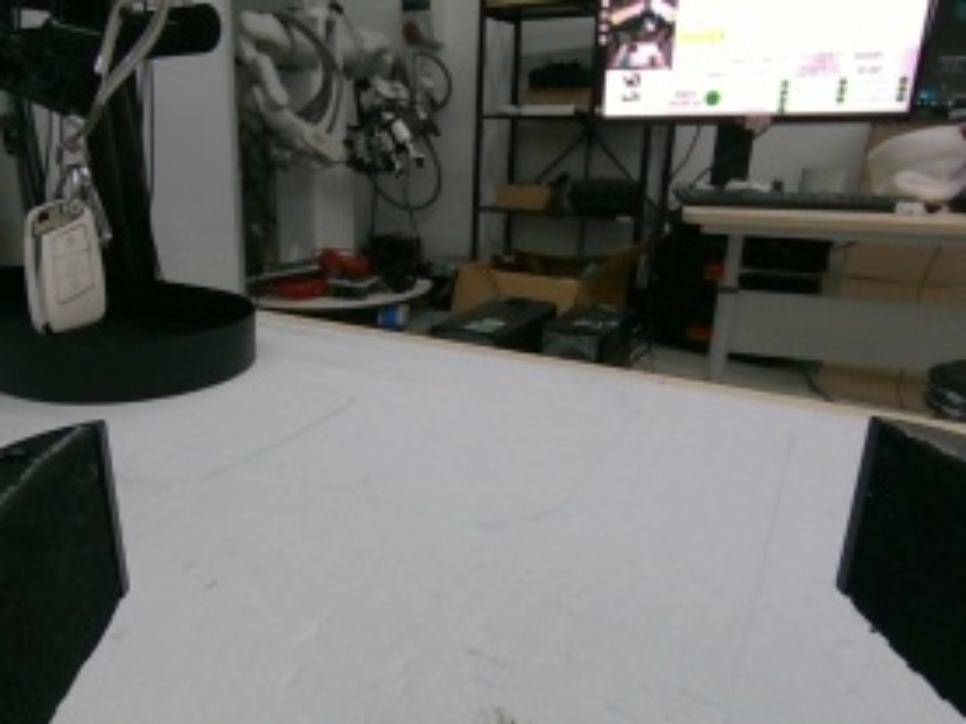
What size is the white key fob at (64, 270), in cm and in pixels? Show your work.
Actual size ≈ 6.7 cm
Edges: (64, 201), (64, 330)
Size in pixels = 330 - 201 = 129 px
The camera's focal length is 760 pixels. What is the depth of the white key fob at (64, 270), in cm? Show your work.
Distance = focal length * actual size / size in pixels = 760 * 6.7 / 129 = 39.5 cm
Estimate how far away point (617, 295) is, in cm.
279.4
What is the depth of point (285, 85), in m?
2.56
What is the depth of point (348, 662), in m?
0.20
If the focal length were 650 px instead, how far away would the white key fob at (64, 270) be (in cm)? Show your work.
Distance = focal length * actual size / size in pixels = 650 * 6.7 / 129 = 33.8 cm
